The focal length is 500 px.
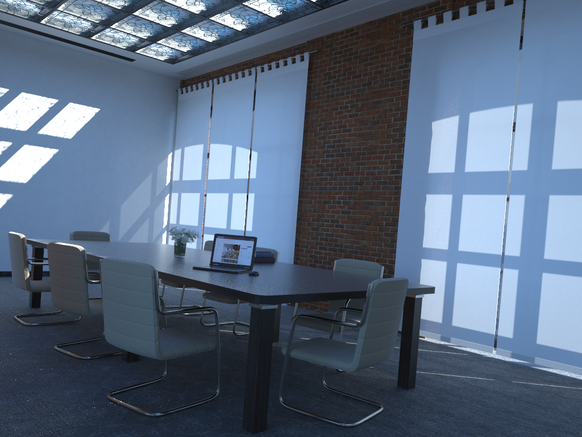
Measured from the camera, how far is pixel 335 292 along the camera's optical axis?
314cm

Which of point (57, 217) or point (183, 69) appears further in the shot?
point (183, 69)

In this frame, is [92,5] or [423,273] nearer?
[423,273]

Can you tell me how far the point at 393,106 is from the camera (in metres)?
6.39

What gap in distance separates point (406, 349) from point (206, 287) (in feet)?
5.69

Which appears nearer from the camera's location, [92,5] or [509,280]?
[509,280]

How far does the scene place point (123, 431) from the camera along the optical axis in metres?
2.79

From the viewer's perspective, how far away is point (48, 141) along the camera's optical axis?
342 inches

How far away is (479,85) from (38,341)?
511 cm

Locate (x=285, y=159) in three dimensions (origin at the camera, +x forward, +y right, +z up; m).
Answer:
(7.75, -0.09, 1.22)

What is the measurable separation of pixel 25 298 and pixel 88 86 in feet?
14.2

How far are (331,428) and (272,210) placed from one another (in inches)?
203

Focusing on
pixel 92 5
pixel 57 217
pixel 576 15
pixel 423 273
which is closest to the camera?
pixel 576 15

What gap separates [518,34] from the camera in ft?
17.0

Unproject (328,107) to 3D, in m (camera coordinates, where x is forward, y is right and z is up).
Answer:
(7.22, 0.54, 1.88)

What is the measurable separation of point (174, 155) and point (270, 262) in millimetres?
6000

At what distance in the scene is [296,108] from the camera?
24.9ft

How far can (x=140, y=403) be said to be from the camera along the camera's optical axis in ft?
10.5

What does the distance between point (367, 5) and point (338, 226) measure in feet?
9.32

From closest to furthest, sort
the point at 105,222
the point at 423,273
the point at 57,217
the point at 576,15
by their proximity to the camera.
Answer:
1. the point at 576,15
2. the point at 423,273
3. the point at 57,217
4. the point at 105,222

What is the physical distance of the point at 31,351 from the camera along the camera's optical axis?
4.19m

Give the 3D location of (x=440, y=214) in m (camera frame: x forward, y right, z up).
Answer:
(5.76, 1.71, 0.28)

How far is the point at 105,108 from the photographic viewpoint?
933cm
